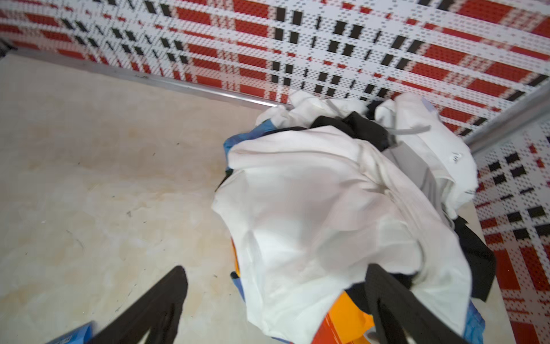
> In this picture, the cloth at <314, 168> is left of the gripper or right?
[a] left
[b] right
[b] right
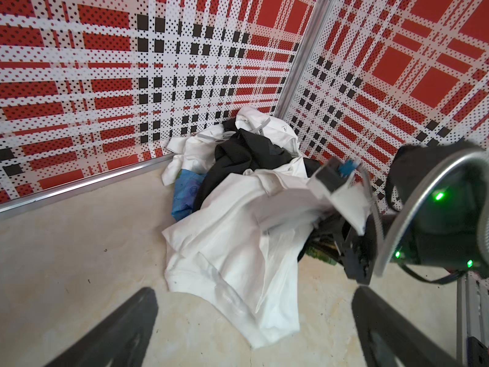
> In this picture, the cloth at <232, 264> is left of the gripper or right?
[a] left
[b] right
[a] left
